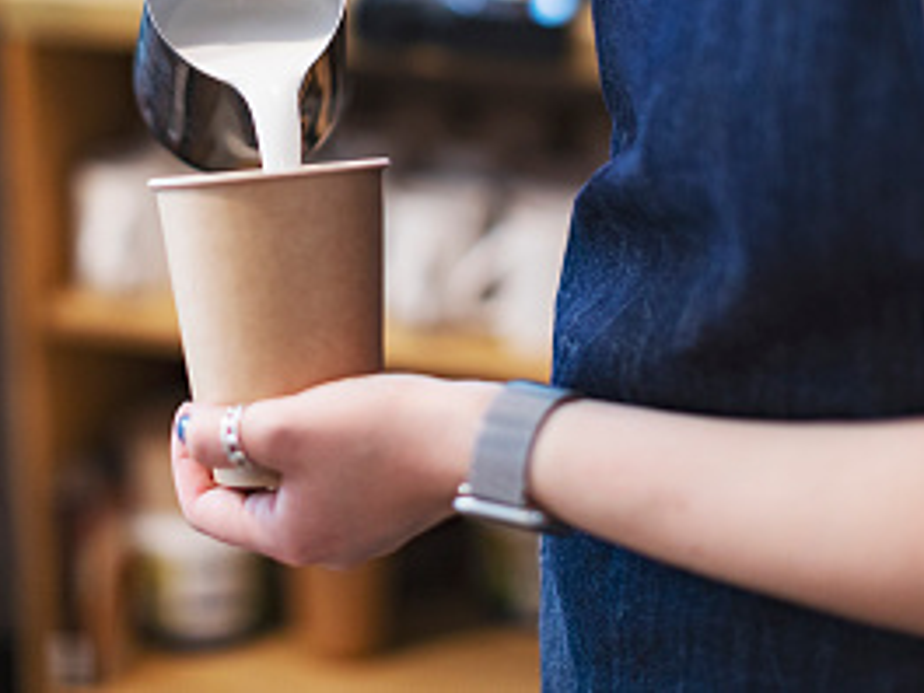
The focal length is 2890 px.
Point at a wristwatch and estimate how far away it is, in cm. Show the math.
Location: (509, 460)
Opposite edges: (495, 523), (526, 383)
Size in the image = √((526 - 495)² + (523 - 383)²) = 143 px
Physical size ≈ 5.1 cm
Distance = focal length · physical size / size in the image = 2890 · 5.1 / 143 = 103.1 cm
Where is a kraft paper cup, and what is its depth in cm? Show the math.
Location: (274, 281)
Opposite edges: (236, 484), (299, 169)
Size in the image = √((299 - 236)² + (484 - 169)²) = 321 px
Physical size ≈ 12.1 cm
Distance = focal length · physical size / size in the image = 2890 · 12.1 / 321 = 108.9 cm
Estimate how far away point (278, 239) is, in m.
1.077
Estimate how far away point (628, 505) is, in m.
1.000
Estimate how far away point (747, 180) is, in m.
0.993
